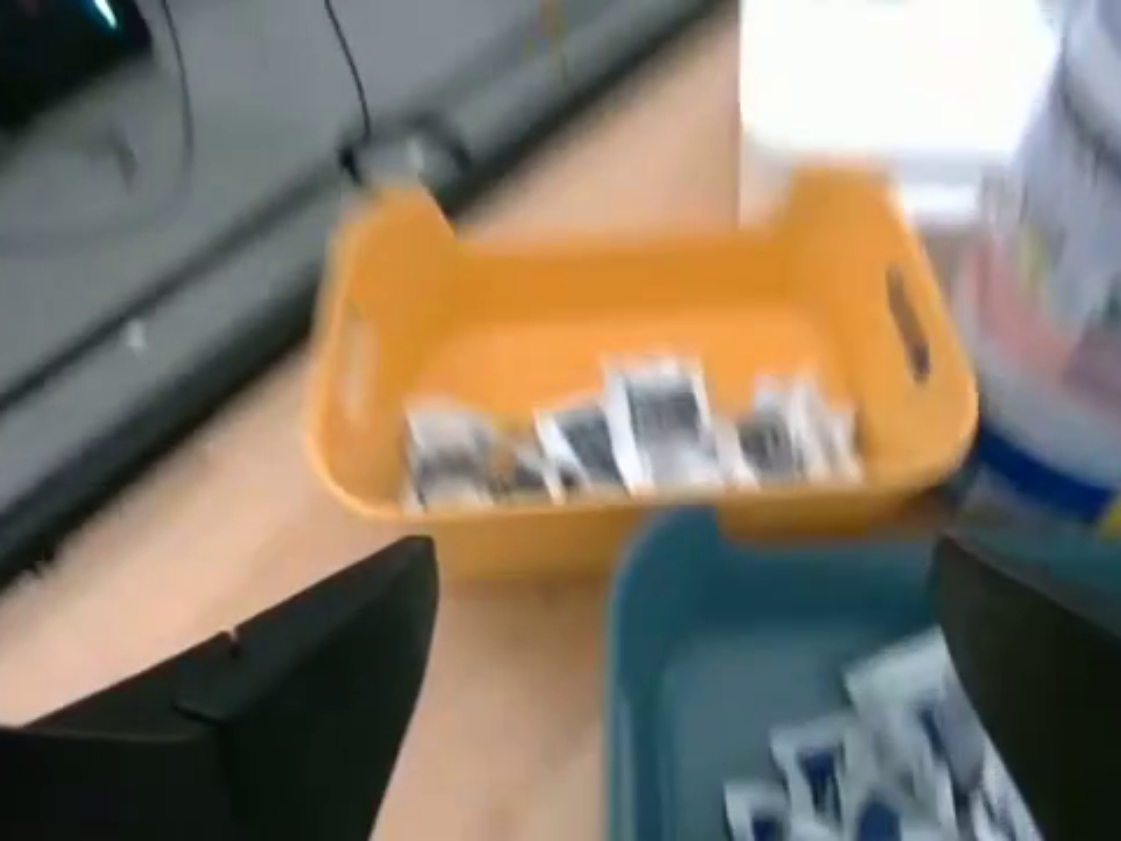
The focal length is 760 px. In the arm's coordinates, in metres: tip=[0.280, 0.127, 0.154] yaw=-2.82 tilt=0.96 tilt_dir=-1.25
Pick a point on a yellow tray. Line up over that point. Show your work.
Yellow tray: at (489, 325)
Where the gripper would land: (650, 762)
Error right in the image ≈ -0.065 m
Error up in the image ≈ 0.180 m
Image right, in the arm's axes = (cos(yaw), sin(yaw)) = (cos(-2.82), sin(-2.82)) = (-0.949, -0.316)
Image up, in the arm's axes = (-sin(yaw), cos(yaw)) = (0.316, -0.949)
Move = error right · image right + error up · image up = -0.065 · (-0.949, -0.316) + 0.180 · (0.316, -0.949) = (0.119, -0.150) m
Target = tip + move = (0.280, 0.127) + (0.119, -0.150) = (0.399, -0.023) m
Distance to move = √(0.119² + (-0.150)²) = 0.191 m
Lined up to begin with (within 0.02 m)? 0.191 ≥ 0.02, so no
